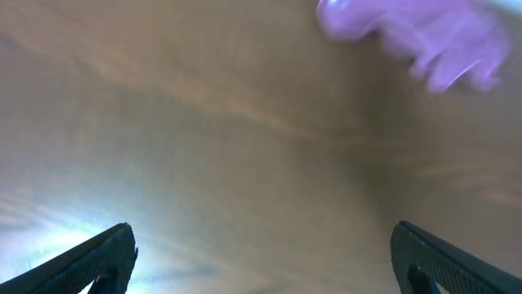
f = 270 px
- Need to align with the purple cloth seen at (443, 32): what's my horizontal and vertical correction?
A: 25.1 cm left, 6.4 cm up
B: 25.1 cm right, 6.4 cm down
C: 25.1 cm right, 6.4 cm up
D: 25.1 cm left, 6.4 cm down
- C
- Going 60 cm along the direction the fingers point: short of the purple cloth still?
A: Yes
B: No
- B
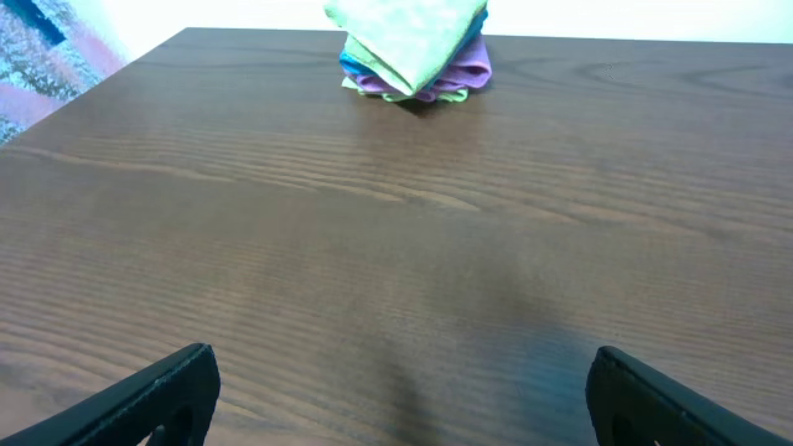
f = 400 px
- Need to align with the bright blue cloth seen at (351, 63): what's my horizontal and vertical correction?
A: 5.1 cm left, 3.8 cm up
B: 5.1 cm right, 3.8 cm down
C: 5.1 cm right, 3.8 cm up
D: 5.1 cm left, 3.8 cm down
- A
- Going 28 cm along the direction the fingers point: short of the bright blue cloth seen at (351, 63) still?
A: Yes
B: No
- A
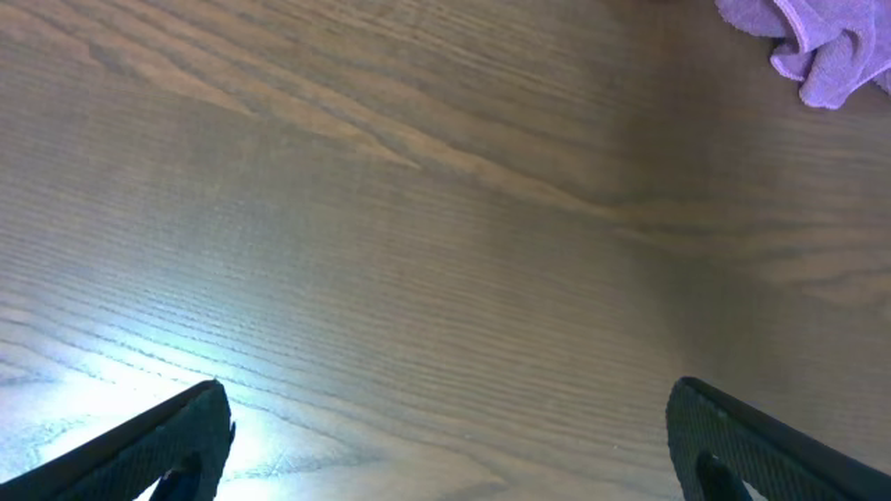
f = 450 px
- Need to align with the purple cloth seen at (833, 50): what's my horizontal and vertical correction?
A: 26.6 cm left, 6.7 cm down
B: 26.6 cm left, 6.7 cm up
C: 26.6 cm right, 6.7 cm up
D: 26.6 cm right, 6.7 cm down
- C
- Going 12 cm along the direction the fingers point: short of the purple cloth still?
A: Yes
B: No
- A
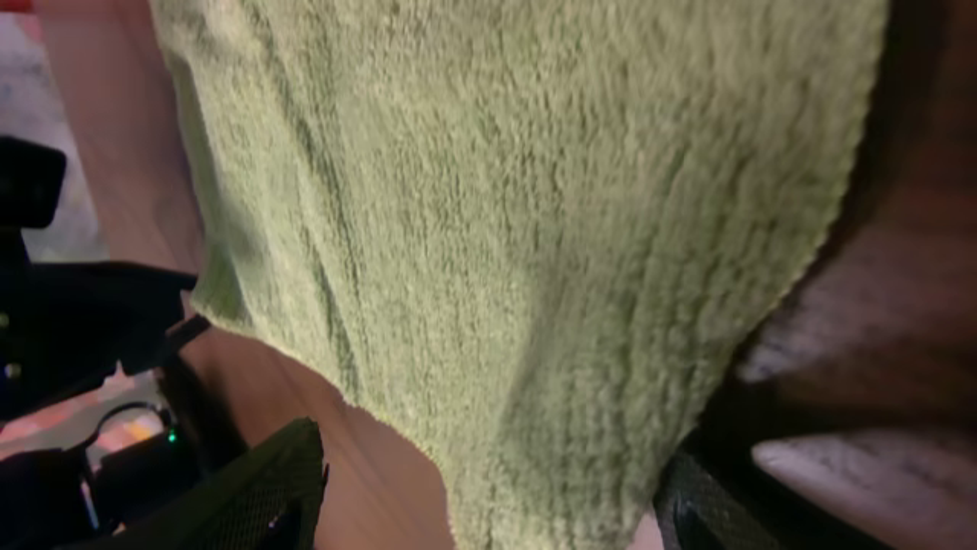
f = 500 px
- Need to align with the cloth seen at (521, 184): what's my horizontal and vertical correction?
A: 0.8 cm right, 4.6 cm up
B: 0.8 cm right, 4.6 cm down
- A
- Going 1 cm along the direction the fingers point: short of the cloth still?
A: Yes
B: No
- A
